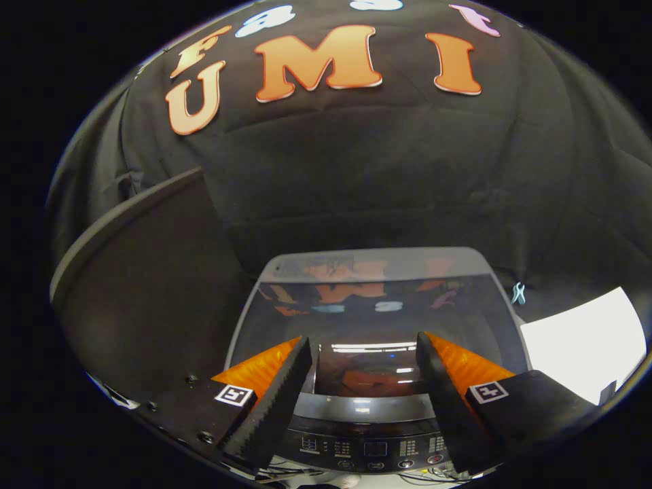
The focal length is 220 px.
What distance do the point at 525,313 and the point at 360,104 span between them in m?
1.514

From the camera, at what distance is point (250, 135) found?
24.00 inches

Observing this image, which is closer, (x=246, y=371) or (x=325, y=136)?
(x=246, y=371)

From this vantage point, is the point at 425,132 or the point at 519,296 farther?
the point at 519,296

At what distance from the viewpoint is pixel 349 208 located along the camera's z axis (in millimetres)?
716

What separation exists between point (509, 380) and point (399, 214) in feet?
2.312

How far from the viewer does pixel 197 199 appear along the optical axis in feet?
0.773

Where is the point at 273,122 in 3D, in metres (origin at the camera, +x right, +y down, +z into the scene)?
(-0.187, -0.438, 0.576)

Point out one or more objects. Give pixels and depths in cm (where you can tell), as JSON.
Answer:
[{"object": "small light clip", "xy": [518, 293], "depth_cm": 85.9}, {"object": "dark curved panel", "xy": [141, 285]}, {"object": "top-loading washing machine", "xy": [373, 435]}]

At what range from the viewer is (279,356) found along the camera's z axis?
12.1 cm

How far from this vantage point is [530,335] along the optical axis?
0.262m

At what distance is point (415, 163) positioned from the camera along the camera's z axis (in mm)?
598

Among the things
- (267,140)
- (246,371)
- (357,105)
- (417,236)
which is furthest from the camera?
(417,236)

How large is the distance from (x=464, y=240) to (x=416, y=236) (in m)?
0.213

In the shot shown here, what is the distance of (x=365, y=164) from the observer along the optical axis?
0.624m

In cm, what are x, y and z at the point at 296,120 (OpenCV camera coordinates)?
(-11.0, -43.3, 56.6)

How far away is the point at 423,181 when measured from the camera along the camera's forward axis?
0.627m

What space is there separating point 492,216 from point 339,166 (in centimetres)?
60.8
